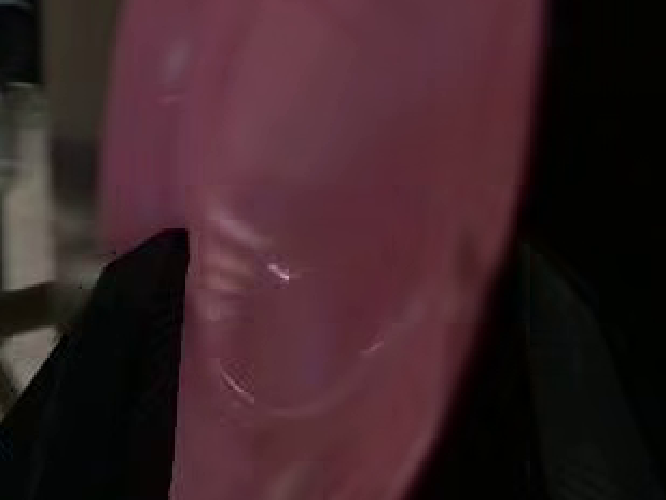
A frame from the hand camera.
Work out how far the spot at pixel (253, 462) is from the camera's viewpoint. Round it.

18cm

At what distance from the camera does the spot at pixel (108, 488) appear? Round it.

7cm

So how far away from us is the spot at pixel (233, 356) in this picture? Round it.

20cm

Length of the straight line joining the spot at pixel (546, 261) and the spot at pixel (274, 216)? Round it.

11cm

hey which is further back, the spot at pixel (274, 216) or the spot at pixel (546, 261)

the spot at pixel (274, 216)

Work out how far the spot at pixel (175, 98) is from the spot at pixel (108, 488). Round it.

18cm

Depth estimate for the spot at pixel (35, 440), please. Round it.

7cm

